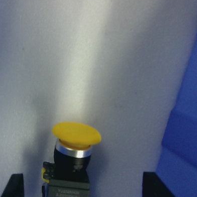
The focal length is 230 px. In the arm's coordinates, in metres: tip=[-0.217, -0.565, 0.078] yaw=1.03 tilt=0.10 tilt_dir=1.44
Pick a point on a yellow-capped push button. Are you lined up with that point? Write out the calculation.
Yellow-capped push button: pixel (74, 163)
Where the gripper would land: (78, 170)
Gap right in the image ≈ -0.004 m
Gap up in the image ≈ 0.006 m
Image right, in the arm's axes = (cos(yaw), sin(yaw)) = (cos(1.03), sin(1.03)) = (0.515, 0.857)
Image up, in the arm's axes = (-sin(yaw), cos(yaw)) = (-0.857, 0.515)
Move = gap right × image right + gap up × image up = -0.004 × (0.515, 0.857) + 0.006 × (-0.857, 0.515) = (-0.007, 0.000) m
Goal = tip + move = (-0.217, -0.565) + (-0.007, 0.000) = (-0.224, -0.565) m
Length of the move = √((-0.007)² + 0.000²) = 0.007 m
Lined up (within 0.02 m)? 0.007 < 0.02, so yes
